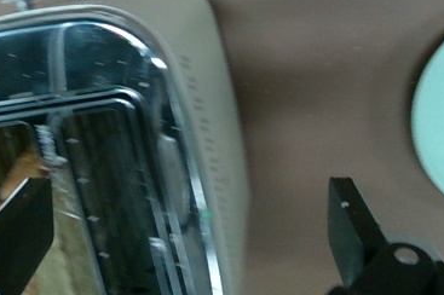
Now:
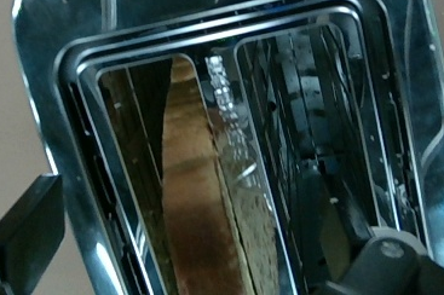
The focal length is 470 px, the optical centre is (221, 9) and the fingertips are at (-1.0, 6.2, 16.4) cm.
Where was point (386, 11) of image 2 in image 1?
[146, 104]
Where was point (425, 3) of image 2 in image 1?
[174, 100]
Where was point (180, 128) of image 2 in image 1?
[24, 169]
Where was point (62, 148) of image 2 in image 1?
out of view
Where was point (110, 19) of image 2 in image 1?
out of view
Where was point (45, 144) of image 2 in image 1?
out of view
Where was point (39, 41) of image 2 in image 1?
out of view
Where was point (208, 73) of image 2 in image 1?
[38, 135]
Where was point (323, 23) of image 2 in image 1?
[110, 108]
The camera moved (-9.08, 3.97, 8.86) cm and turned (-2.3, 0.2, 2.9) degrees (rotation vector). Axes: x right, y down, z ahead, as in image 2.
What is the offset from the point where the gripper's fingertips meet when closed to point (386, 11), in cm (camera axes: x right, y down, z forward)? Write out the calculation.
Same point in image 1: (146, 104)
Lens distortion: small
Corrected for the turn = (146, 104) rotated by (2.3, -0.2, -2.9) degrees = (149, 88)
Disparity in x = 149 - 386 = -237 px
Pixels from centre = 149 - 221 = -72 px
Depth = (focal length × move right - pixels from centre × move ahead) / disparity = (470 × (-9.08) - (-72) × 8.86) / (-237) = (-4267.6 - (-637.92)) / (-237) = -3629.68 / (-237) = 15.3 cm
Right of the camera = (x - centre x) × depth / focal length = (386 - 221) × 15.3 / 470 = 5.4 cm
Down from the camera = (y - centre y) × depth / focal length = (11 - 9) × 15.3 / 470 = 0.1 cm
Offset = (right, down, depth) - fingertips = (5.4, 0.1, 15.3) - (-1.0, 6.2, 16.4) = (6.4, -6.1, -1.1) cm
Would closing now pinch that exact spot? no
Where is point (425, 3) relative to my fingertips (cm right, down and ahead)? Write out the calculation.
Same point in image 1: (174, 100)
Lens distortion: small
Corrected for the turn = (174, 100) rotated by (2.3, -0.2, -2.9) degrees = (177, 83)
Disparity in x = 177 - 425 = -248 px
Pixels from centre = 177 - 221 = -44 px
Depth = (focal length × move right - pixels from centre × move ahead) / disparity = (470 × (-9.08) - (-44) × 8.86) / (-248) = (-4267.6 - (-389.84)) / (-248) = -3877.76 / (-248) = 15.6 cm
Right of the camera = (x - centre x) × depth / focal length = (425 - 221) × 15.6 / 470 = 6.8 cm
Down from the camera = (y - centre y) × depth / focal length = (3 - 9) × 15.6 / 470 = -0.2 cm
Offset = (right, down, depth) - fingertips = (6.8, -0.2, 15.6) - (-1.0, 6.2, 16.4) = (7.8, -6.4, -0.8) cm
Would closing now pinch that exact spot? no
